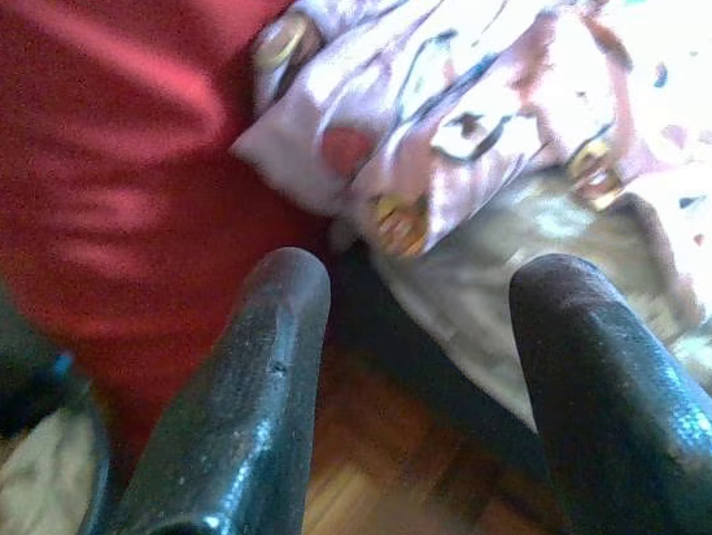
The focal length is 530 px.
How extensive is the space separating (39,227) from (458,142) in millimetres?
390

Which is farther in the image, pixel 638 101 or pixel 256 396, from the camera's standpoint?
pixel 638 101

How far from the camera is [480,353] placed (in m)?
0.629

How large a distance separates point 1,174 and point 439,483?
27.39 inches

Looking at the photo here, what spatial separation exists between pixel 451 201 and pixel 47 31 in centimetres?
33.7

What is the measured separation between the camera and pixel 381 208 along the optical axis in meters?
0.543

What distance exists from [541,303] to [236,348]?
0.165 feet

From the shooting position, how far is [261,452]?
0.057m

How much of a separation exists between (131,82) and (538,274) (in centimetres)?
41.3

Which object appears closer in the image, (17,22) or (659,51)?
(17,22)

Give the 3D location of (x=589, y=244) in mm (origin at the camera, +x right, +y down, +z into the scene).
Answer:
(230, -22, 505)

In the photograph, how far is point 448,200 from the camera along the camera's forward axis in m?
0.488

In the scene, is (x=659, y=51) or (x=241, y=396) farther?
(x=659, y=51)

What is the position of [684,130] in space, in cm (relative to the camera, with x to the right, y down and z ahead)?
(34.3, -14.3, 52.5)

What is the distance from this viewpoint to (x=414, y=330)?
0.708m

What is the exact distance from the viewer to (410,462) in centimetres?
82.7

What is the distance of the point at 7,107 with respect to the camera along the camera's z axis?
37.9cm

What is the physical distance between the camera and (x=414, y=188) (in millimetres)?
509

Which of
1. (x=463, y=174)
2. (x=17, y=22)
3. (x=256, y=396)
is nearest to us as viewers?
(x=256, y=396)

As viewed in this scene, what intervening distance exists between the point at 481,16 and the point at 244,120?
325 millimetres

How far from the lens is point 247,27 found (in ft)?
1.593

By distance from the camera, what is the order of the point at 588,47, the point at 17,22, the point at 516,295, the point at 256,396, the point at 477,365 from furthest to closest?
the point at 477,365
the point at 588,47
the point at 17,22
the point at 516,295
the point at 256,396

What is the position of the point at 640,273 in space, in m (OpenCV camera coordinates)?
(0.269, 0.006, 0.483)
